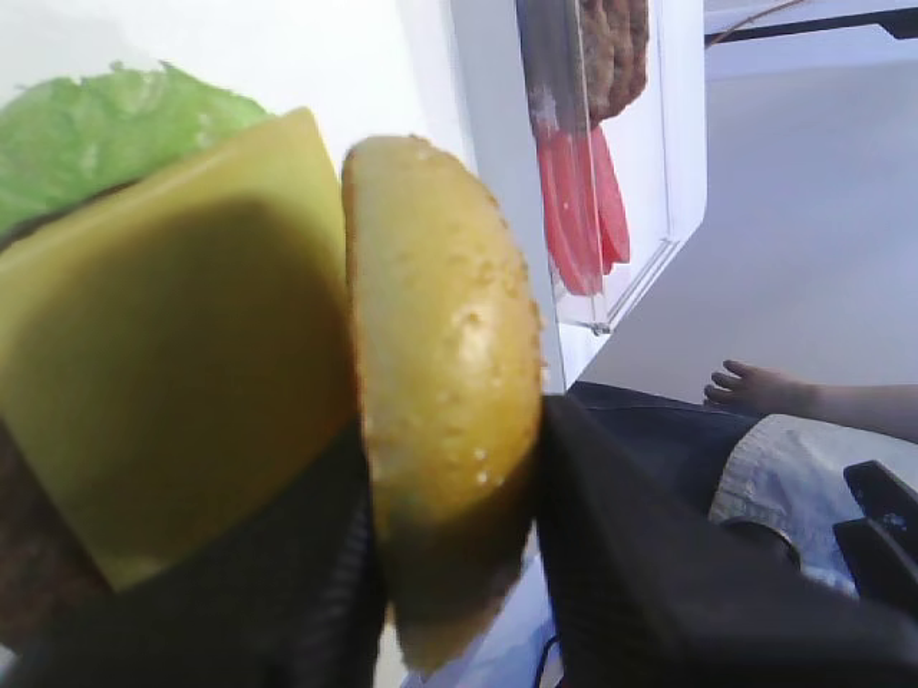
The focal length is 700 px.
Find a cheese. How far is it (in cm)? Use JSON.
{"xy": [159, 330], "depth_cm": 12.0}
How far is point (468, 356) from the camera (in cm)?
9.0
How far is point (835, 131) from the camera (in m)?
1.338
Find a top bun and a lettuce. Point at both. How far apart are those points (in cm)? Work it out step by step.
Top bun: pixel (438, 373), depth: about 8.9 cm
Lettuce: pixel (116, 129), depth: about 13.7 cm
Difference across the image: about 7.7 cm
Depth difference = 13.7 - 8.9 = 4.8 cm
Straight-line distance = sqrt(difference across the image^2 + depth difference^2) = sqrt(7.7^2 + 4.8^2) = 9.1 cm
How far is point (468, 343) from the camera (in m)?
0.091
